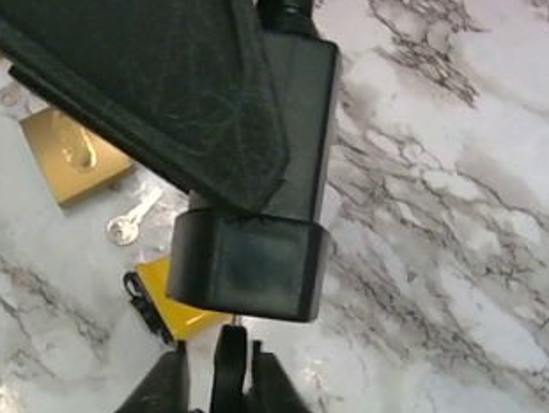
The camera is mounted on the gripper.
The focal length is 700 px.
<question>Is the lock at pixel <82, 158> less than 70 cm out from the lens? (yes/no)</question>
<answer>yes</answer>
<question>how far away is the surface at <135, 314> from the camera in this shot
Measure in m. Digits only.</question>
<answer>0.391</answer>
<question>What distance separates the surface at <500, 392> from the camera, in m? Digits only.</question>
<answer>0.362</answer>
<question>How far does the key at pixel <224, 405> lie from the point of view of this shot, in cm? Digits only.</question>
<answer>13.3</answer>
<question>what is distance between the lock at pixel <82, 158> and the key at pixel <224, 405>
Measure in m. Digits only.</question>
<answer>0.313</answer>
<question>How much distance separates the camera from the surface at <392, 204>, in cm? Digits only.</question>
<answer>41.2</answer>
